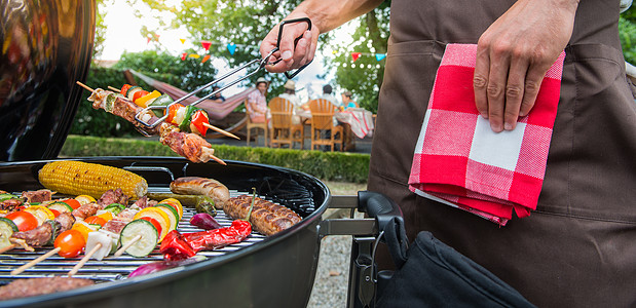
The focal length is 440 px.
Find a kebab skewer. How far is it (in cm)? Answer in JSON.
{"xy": [162, 130], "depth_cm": 68.3}
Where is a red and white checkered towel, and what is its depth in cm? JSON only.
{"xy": [479, 149], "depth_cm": 56.0}
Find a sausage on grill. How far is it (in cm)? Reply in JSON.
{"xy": [262, 214], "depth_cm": 61.9}
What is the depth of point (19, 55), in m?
0.657
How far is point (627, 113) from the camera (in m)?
0.532
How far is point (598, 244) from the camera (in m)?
0.549
